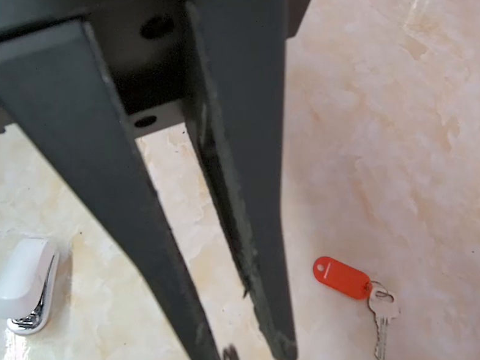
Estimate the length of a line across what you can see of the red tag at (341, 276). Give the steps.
Real span ~ 4.8 cm
Edges: (314, 264), (370, 290)
Span in pixels = sqrt((370 - 314)**2 + (290 - 264)**2) = 62 px
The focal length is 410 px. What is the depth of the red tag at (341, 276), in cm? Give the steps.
Depth = focal length * real span / span in pixels = 410 * 4.8 / 62 = 31.7 cm
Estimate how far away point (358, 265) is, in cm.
34.2
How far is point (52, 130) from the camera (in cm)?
7.6
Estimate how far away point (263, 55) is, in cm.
8.5
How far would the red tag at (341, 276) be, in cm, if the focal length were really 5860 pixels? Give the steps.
Depth = focal length * real span / span in pixels = 5860 * 4.8 / 62 = 453.7 cm
